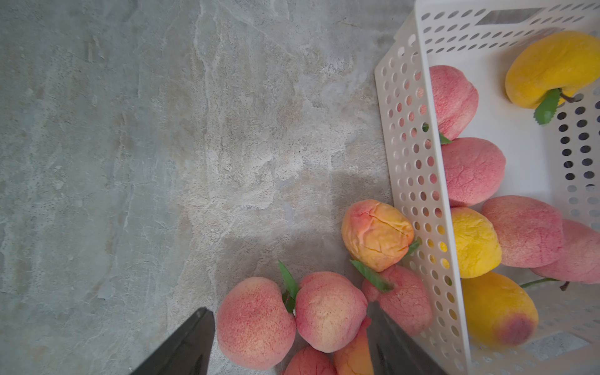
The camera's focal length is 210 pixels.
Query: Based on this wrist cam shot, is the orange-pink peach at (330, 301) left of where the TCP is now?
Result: no
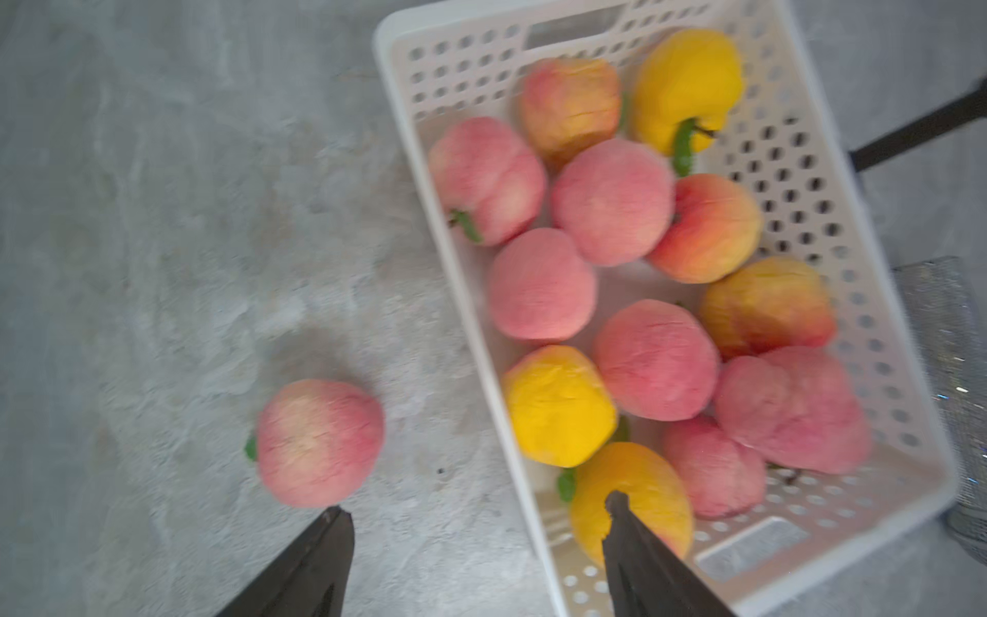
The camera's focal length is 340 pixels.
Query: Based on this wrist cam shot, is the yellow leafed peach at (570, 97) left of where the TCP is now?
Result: no
